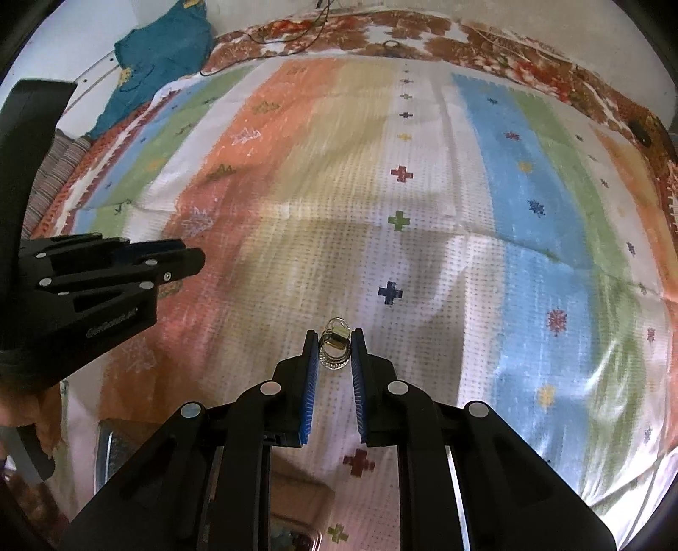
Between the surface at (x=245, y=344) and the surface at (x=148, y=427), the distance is 11.7 cm.
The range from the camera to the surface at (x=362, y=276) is 18.0 cm.
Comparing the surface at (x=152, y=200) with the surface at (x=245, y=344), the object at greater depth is the surface at (x=152, y=200).
